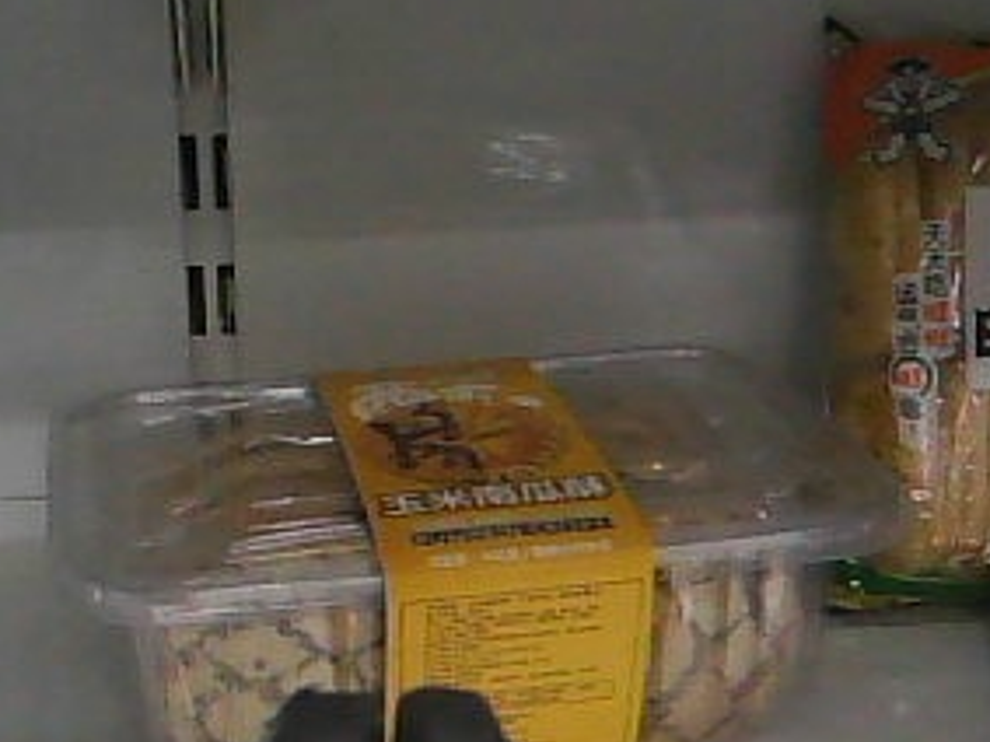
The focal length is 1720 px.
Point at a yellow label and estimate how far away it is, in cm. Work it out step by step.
Position in the image: (477, 565)
Edge pixels: (384, 602), (651, 543)
Size in pixels = √((651 − 384)² + (602 − 543)²) = 273 px
Real size ≈ 7.5 cm
Depth = focal length × real size ÷ size in pixels = 1720 × 7.5 ÷ 273 = 47.3 cm
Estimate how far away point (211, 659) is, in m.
0.47
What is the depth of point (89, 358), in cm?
65.3
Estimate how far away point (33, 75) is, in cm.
61.1
